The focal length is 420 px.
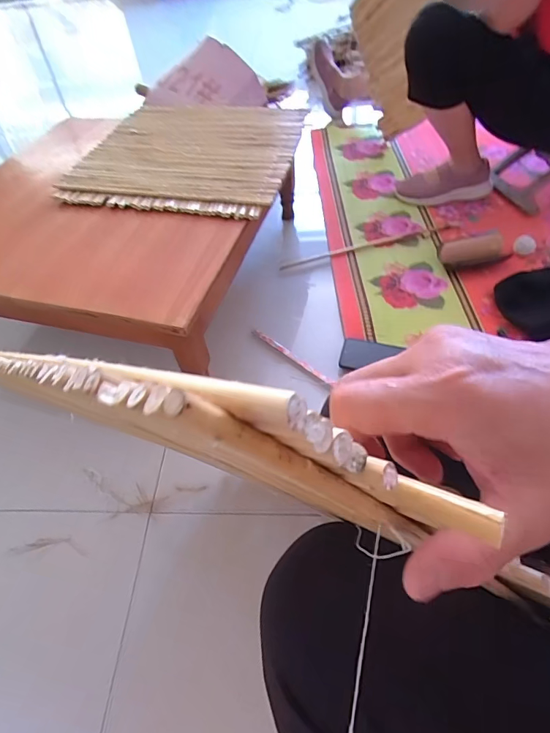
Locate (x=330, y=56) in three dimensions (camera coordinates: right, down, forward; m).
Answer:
(0.208, -1.168, 1.577)

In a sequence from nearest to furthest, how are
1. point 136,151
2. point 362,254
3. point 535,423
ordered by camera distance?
1. point 535,423
2. point 136,151
3. point 362,254

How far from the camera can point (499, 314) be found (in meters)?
0.90

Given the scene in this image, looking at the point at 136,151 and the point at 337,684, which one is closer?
the point at 337,684

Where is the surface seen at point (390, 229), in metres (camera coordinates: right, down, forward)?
(0.305, -0.364, 1.109)

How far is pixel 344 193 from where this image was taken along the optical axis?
1.25 metres

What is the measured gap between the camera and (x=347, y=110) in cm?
155.7

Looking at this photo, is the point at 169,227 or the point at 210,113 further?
the point at 210,113

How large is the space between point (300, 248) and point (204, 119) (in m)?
0.45

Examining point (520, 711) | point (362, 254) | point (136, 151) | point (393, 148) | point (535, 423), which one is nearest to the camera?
point (535, 423)

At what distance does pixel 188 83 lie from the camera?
4.546 feet

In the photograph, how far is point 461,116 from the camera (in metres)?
0.97

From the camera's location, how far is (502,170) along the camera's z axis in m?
1.21

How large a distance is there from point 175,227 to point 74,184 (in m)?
0.25

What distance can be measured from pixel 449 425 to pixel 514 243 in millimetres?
1056

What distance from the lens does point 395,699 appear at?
0.726ft

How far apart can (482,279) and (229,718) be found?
961 mm

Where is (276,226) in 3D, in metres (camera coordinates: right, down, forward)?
(0.003, -0.407, 1.216)

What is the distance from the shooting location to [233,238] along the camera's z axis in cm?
77.0

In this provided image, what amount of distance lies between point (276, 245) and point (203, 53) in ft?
2.14

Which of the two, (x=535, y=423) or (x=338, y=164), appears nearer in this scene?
(x=535, y=423)

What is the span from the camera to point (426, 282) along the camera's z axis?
0.99m

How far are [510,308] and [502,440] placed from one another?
822 millimetres
